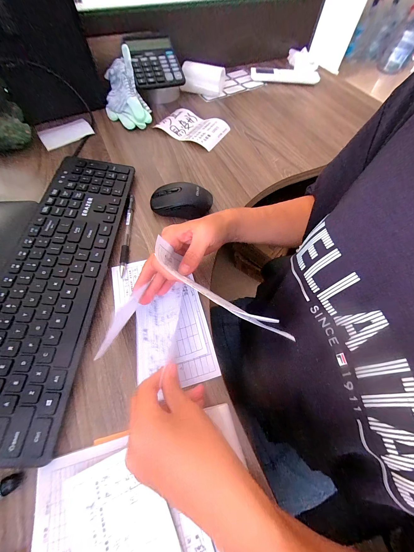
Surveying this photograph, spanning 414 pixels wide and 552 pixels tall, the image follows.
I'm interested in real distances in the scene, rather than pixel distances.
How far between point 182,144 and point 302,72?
20.30 inches

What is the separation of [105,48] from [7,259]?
565 millimetres

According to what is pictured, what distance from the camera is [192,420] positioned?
0.533 feet

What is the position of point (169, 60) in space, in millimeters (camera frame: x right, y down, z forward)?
(-90, -511, 504)

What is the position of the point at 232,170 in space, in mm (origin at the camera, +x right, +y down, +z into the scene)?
(52, -211, 424)

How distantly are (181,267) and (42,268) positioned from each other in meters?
0.194

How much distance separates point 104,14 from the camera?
19.49 inches

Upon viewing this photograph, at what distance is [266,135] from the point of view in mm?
494

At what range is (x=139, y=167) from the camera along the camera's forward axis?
0.418m

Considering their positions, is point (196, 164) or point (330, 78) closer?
point (196, 164)

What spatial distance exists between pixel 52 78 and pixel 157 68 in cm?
22.7

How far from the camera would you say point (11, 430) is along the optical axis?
20.2cm

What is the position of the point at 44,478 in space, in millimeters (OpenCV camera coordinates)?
(-152, 190, 199)

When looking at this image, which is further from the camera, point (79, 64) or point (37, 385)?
point (79, 64)

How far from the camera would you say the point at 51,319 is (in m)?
0.252

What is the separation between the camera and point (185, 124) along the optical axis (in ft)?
1.626

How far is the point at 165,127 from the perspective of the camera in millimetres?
487

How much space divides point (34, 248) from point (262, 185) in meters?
0.386

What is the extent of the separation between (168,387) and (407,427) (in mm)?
166

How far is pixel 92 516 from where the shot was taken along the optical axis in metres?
0.183

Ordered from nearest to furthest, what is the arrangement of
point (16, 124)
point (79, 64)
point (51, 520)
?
1. point (51, 520)
2. point (16, 124)
3. point (79, 64)

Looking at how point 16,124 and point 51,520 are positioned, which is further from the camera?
point 16,124

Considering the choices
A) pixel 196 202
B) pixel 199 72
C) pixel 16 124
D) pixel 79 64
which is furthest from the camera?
pixel 199 72
